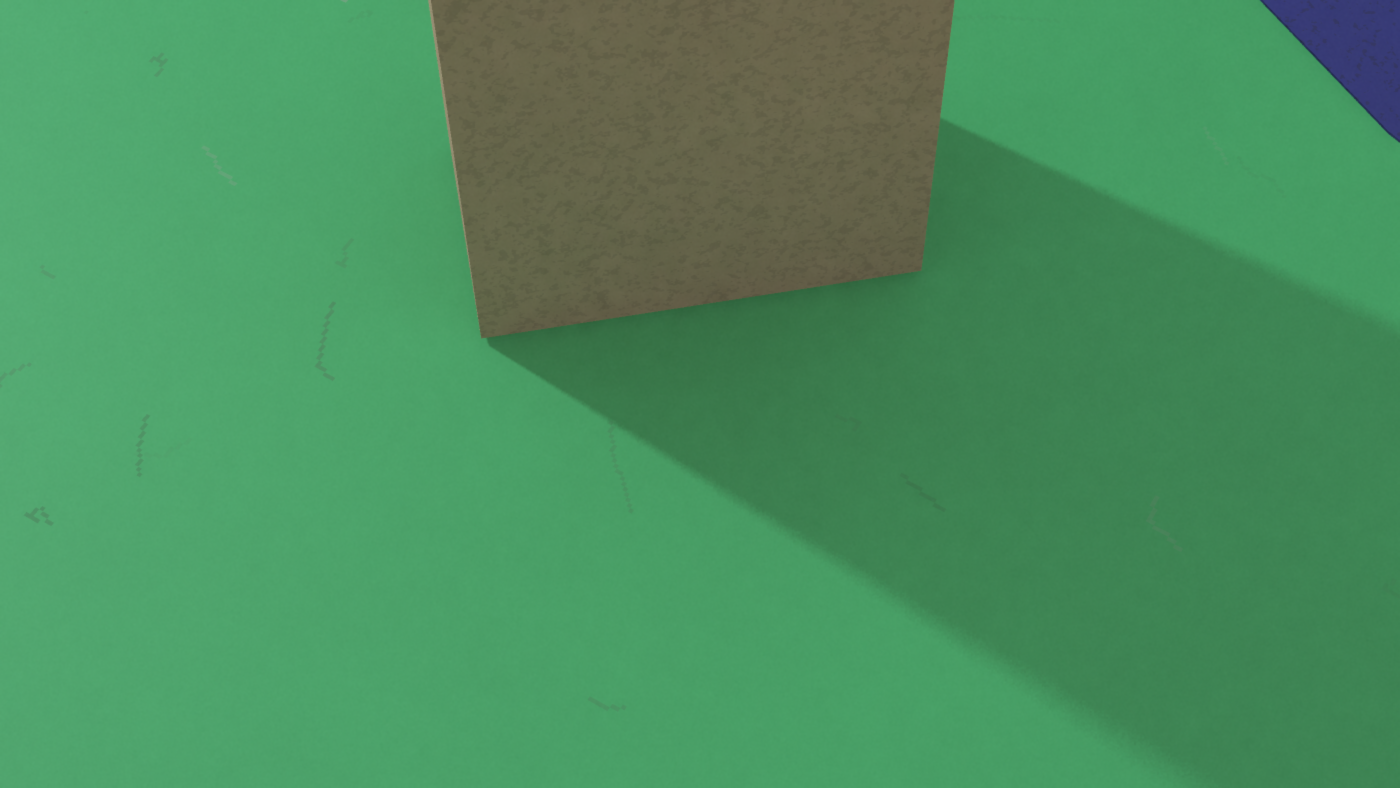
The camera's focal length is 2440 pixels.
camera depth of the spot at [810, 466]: 15.3 inches
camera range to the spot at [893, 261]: 15.9 inches
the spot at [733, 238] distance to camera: 15.4 inches
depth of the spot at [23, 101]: 16.9 inches
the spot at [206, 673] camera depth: 14.6 inches
